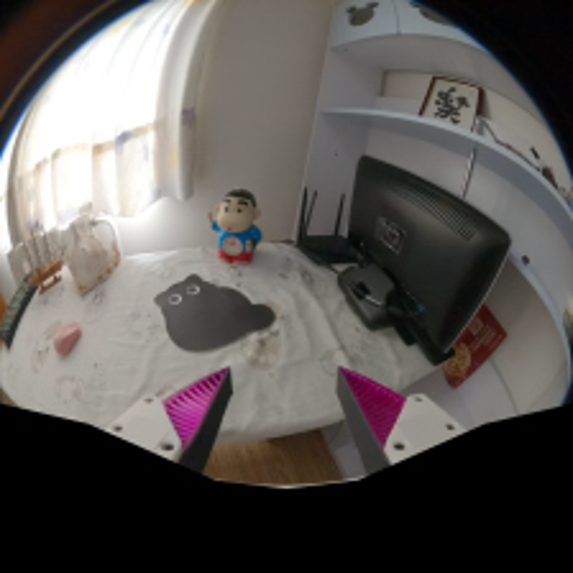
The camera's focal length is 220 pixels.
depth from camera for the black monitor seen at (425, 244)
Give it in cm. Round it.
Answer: 41 centimeters
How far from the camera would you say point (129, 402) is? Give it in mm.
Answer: 295 millimeters
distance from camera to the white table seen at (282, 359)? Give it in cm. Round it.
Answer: 45 centimeters
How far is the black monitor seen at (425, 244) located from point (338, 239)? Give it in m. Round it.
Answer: 0.48 meters
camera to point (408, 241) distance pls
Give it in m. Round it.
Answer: 0.45 meters
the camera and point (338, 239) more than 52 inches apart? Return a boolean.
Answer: false
